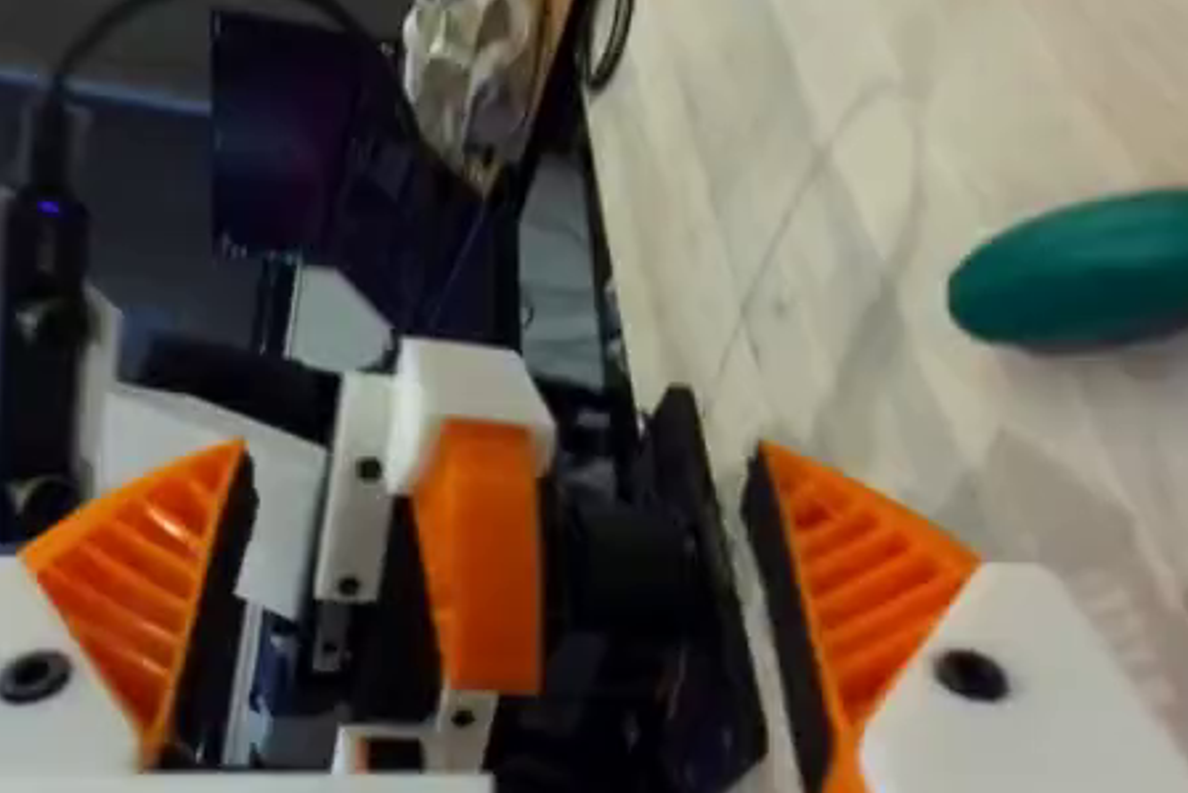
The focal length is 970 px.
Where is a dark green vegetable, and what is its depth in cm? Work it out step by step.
Pixel: (1120, 263)
Endpoints: (1111, 198), (1135, 339)
Size in the image = sqrt((1135 - 1111)**2 + (339 - 198)**2) = 143 px
Physical size ~ 3.5 cm
Distance from the camera = focal length * physical size / size in the image = 970 * 3.5 / 143 = 23.7 cm
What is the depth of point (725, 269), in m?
0.497
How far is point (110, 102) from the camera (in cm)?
320.5
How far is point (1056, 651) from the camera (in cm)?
14.6
